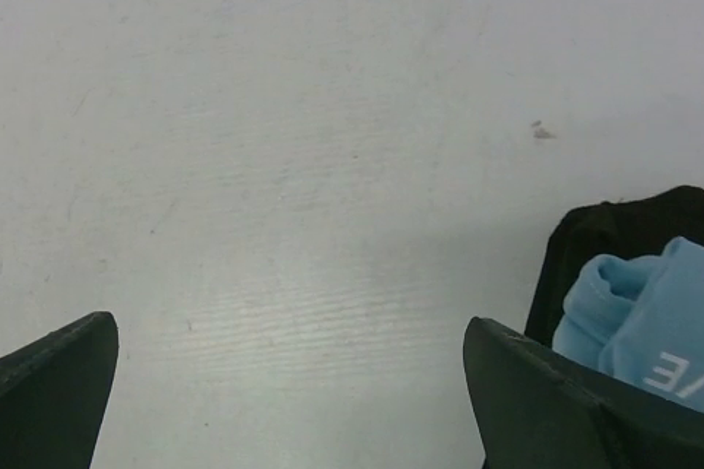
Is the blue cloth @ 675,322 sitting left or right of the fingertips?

Pretty sure it's right.

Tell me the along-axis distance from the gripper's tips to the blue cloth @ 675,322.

0.7 inches ahead.

